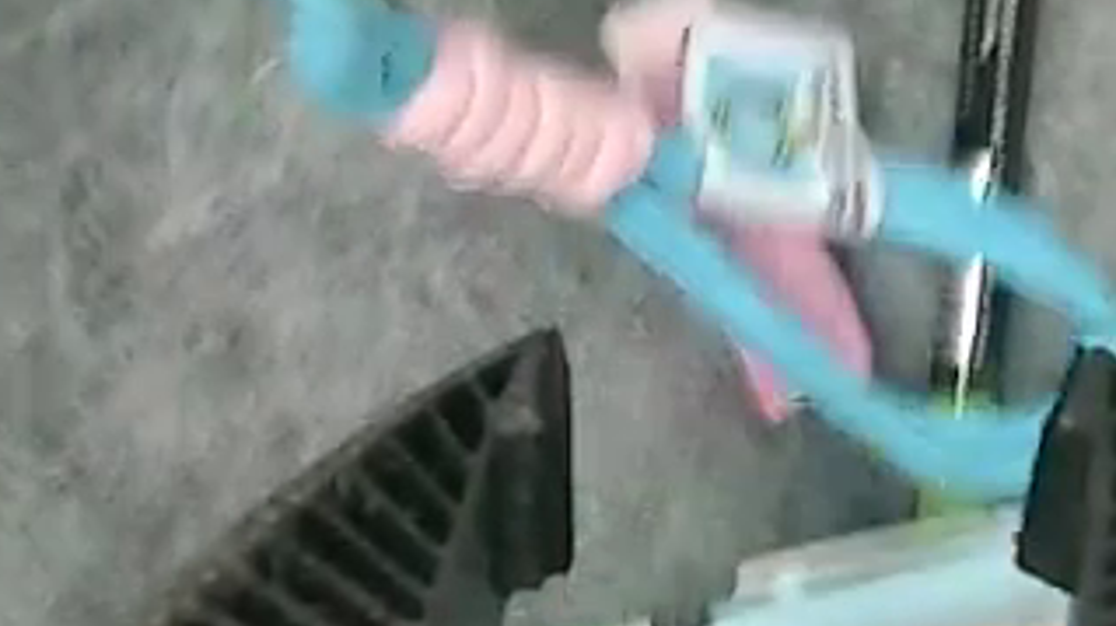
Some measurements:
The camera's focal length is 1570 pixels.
1. Let's figure out how wide the printed tag at (771, 113) is. Use inches.
0.9
2. Find the distance between the printed tag at (771, 113) and the camera. Use inches.
8.1
